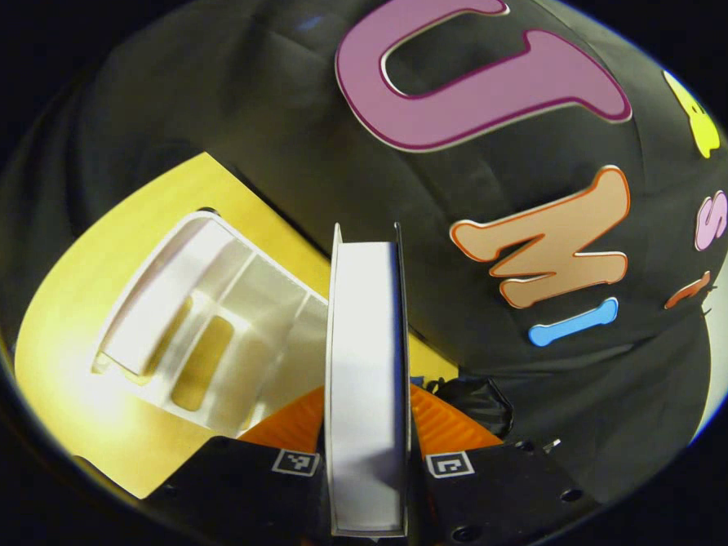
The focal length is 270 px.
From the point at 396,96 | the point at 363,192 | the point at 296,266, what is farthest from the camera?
the point at 296,266

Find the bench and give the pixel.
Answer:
(87, 304)

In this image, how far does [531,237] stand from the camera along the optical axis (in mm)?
355

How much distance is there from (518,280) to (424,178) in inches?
11.71

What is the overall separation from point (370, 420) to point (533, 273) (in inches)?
18.45

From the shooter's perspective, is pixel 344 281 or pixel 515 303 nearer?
pixel 344 281

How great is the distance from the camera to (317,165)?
35.2 centimetres

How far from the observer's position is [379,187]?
36.8 centimetres

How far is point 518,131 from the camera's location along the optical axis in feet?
0.813

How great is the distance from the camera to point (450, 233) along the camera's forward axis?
397mm

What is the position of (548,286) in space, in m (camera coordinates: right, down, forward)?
(0.382, 0.030, 0.445)

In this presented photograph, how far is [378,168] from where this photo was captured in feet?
1.120

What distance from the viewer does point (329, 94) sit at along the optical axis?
0.257 m

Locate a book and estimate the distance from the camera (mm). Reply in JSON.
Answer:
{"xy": [367, 370], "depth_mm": 107}

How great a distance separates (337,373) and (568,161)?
40.9 cm

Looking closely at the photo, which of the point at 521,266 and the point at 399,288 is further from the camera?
the point at 521,266

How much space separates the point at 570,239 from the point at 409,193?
0.959 feet

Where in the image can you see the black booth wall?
(242, 84)

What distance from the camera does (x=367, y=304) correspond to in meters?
0.125

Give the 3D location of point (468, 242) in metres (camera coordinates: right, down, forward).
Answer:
(0.169, -0.056, 0.399)
